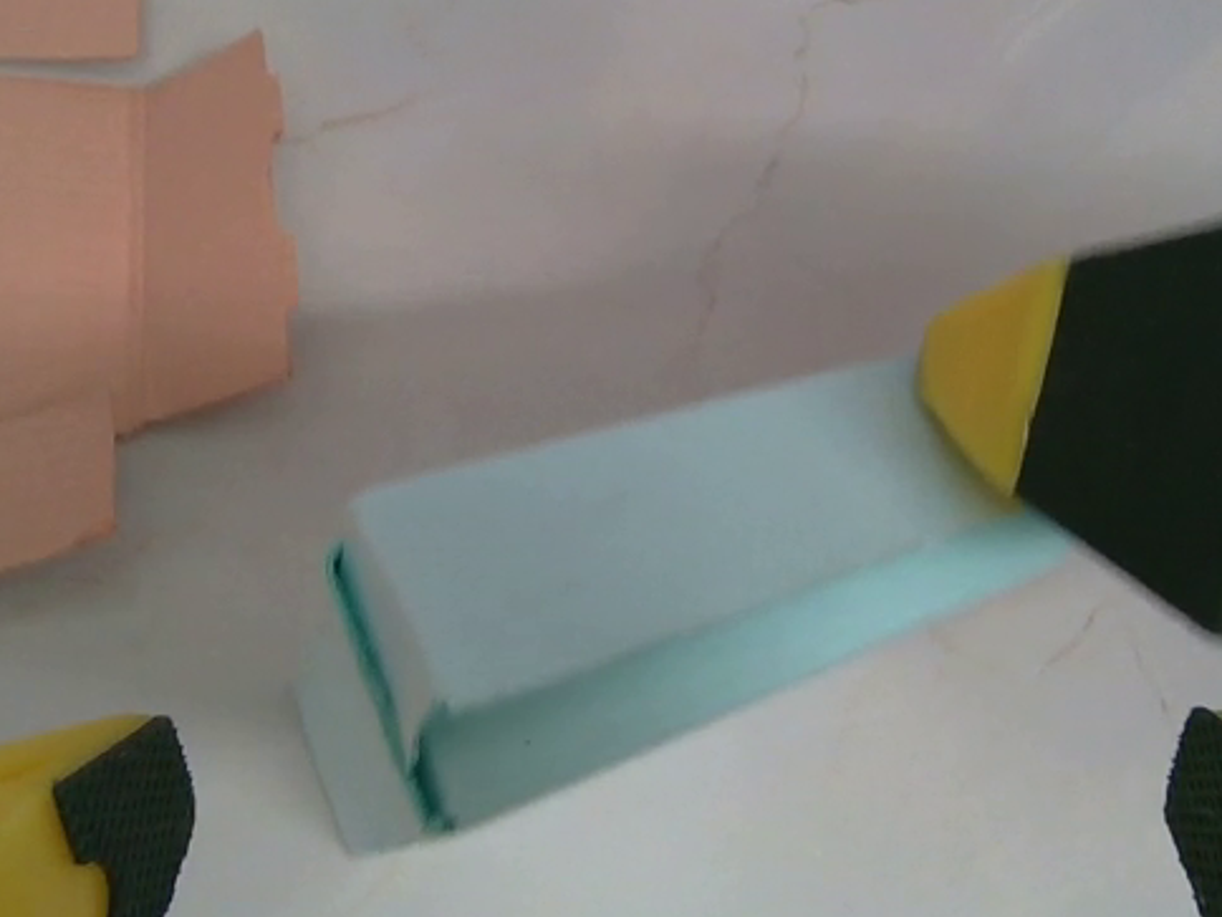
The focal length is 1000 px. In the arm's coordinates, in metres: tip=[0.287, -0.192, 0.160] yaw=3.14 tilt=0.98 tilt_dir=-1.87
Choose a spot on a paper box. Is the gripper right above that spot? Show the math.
Paper box: pixel (662, 599)
Where the gripper would land: (549, 804)
Error right in the image: about 0.011 m
Error up in the image: about 0.025 m
Image right, in the arm's axes = (cos(yaw), sin(yaw)) = (cos(3.14), sin(3.14)) = (-1.000, 0.002)
Image up, in the arm's axes = (-sin(yaw), cos(yaw)) = (-0.002, -1.000)
Move = error right * image right + error up * image up = 0.011 * (-1.000, 0.002) + 0.025 * (-0.002, -1.000) = (-0.011, -0.025) m
New position = tip + move = (0.287, -0.192) + (-0.011, -0.025) = (0.276, -0.217) m
Length of the move = sqrt((-0.011)^2 + (-0.025)^2) = 0.027 m
Lined up (within 0.02 m)? 0.027 >= 0.02, so no
